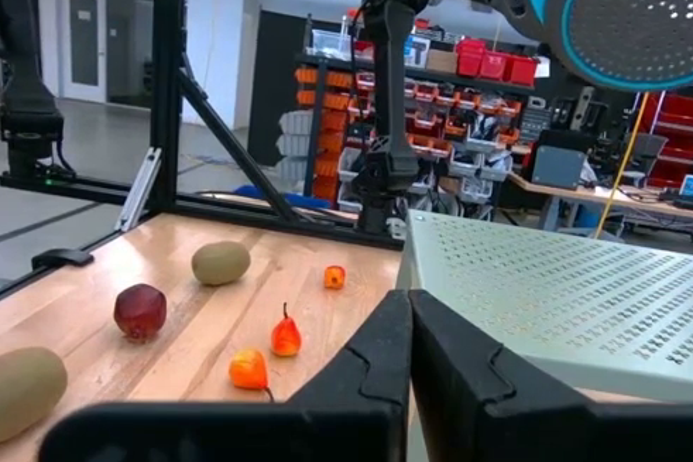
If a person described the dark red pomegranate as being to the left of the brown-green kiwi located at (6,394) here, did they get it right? no
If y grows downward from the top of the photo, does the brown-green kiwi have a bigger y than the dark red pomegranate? yes
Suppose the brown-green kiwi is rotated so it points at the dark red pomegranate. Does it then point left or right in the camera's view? right
